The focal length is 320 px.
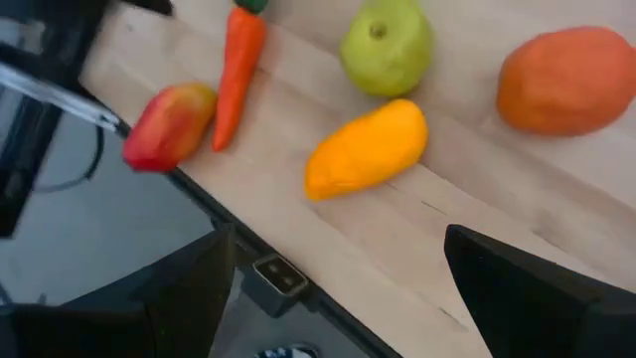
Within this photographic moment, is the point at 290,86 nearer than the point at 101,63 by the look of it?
Yes

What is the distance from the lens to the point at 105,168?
1.436ft

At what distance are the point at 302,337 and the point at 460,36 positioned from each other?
1170mm

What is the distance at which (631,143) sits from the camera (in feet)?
0.743

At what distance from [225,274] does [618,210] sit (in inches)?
10.97

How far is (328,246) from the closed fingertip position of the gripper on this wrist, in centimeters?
20.7

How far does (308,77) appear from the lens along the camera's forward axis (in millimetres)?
323

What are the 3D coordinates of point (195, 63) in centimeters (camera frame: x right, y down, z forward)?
(-14.3, -14.1, 38.1)

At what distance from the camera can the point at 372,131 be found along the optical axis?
0.815 ft

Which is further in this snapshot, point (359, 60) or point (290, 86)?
point (290, 86)

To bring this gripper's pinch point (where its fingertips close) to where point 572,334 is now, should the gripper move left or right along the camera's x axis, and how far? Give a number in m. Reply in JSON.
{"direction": "right", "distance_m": 0.038}

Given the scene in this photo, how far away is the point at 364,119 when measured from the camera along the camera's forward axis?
0.255 metres

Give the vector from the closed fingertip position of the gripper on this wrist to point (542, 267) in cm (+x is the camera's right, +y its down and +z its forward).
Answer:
(4.2, 0.1, -3.6)

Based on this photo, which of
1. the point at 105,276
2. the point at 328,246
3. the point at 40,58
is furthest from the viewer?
the point at 105,276

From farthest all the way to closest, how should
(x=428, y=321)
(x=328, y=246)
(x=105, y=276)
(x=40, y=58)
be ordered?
(x=105, y=276) > (x=40, y=58) > (x=328, y=246) > (x=428, y=321)

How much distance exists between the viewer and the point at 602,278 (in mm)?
231

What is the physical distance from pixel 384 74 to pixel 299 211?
0.506ft

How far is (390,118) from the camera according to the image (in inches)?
9.74

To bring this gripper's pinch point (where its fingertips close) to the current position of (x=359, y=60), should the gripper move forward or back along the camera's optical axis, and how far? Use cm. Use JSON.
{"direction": "forward", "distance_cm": 13.5}

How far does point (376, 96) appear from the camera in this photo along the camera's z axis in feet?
0.973

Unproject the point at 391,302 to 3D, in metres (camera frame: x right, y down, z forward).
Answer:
(0.068, 0.109, 0.288)

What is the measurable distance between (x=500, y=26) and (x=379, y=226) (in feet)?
0.636

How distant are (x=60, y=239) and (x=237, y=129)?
82.06 inches

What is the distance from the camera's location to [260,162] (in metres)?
0.343

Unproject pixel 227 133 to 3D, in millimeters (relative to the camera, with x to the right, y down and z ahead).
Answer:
(-94, -51, 342)

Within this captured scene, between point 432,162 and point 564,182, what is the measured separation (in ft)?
0.316

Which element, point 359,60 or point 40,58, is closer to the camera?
point 359,60
